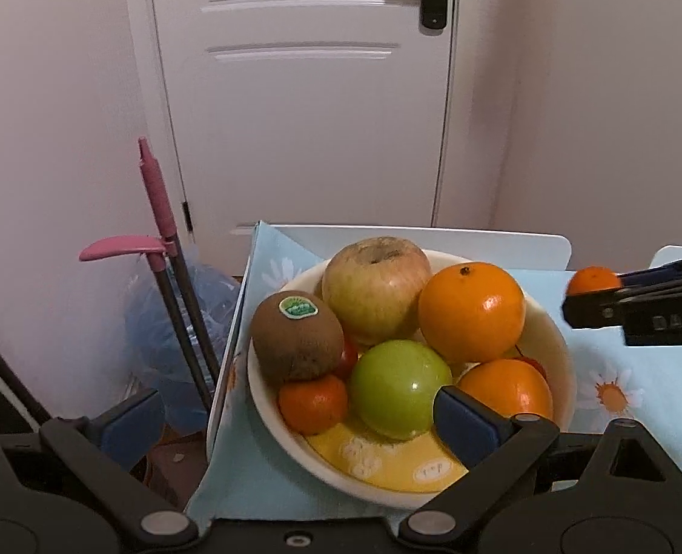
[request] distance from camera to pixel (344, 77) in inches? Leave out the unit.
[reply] 43.0
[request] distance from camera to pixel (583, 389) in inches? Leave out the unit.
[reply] 11.1
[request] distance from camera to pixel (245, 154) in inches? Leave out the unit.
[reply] 48.4
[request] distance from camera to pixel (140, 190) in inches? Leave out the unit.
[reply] 44.9
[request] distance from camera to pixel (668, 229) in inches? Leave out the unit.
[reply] 21.4
